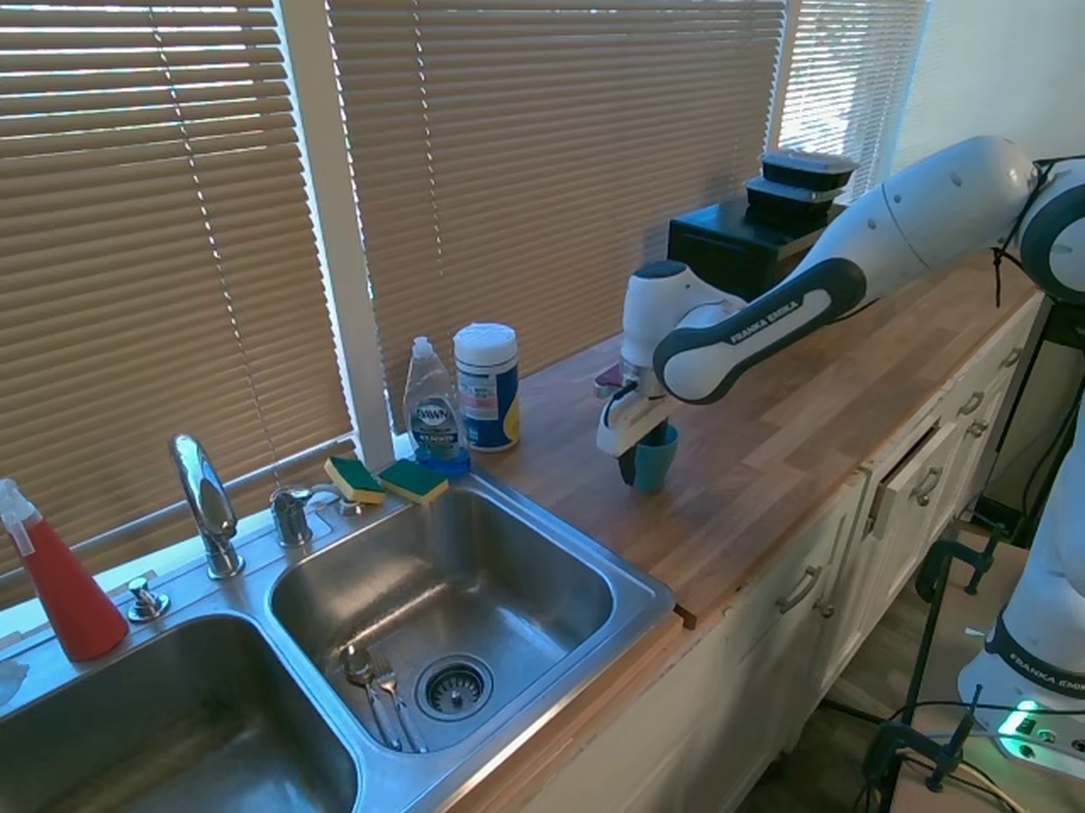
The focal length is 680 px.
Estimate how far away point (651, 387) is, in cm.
94.3
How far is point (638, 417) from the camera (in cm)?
97.3
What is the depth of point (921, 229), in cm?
66.9
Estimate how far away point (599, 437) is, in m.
0.964
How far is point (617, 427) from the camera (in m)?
0.936
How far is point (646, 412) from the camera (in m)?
0.984
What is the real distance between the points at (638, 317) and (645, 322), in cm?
1.1
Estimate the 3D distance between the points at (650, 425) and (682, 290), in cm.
22.4
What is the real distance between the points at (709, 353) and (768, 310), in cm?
8.1
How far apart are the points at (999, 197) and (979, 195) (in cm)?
1.7
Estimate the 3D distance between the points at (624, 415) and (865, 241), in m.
0.368
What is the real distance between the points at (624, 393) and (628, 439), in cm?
7.2
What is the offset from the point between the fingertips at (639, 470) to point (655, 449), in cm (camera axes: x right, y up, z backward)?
2.6, 3.2, -1.0
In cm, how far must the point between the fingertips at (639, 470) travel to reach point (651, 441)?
5.0
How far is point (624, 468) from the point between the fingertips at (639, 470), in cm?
6.1
